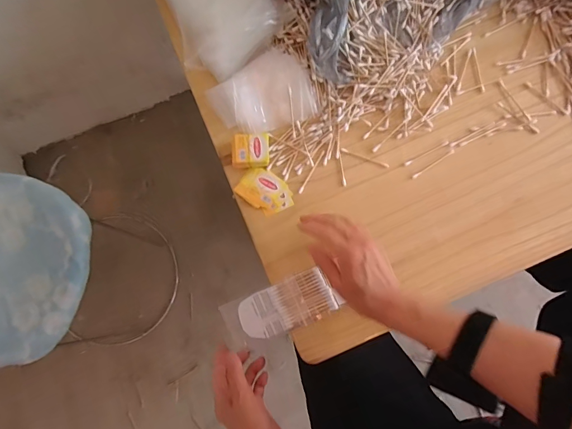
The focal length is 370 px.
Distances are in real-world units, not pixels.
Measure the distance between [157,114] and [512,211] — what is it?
2.974ft

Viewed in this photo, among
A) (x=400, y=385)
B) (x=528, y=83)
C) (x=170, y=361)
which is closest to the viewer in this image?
(x=400, y=385)

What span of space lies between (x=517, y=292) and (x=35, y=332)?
3.436ft

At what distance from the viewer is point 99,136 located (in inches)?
40.59

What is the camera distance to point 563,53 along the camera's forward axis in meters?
0.53

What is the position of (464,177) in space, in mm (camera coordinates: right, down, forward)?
(244, -50, 503)

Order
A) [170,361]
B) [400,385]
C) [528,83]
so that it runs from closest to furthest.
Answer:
[400,385] → [528,83] → [170,361]

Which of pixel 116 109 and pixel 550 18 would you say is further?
pixel 116 109

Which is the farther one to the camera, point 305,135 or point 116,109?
point 116,109

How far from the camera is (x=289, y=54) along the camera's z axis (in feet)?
1.77

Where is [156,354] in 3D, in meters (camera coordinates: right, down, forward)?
(-0.335, 0.362, 0.932)

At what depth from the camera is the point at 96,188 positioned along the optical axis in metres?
1.04

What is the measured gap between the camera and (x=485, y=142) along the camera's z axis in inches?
20.10

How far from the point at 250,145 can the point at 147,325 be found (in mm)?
668

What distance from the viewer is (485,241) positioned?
1.605 feet

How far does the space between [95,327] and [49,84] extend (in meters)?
0.60

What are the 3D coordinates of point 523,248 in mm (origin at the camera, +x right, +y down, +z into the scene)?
(315, 45, 488)

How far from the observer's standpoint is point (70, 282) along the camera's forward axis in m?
0.56

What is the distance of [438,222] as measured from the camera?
49.2 centimetres

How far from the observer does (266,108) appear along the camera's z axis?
516 millimetres

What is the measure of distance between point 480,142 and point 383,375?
344 millimetres

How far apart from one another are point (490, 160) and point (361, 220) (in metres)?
0.20
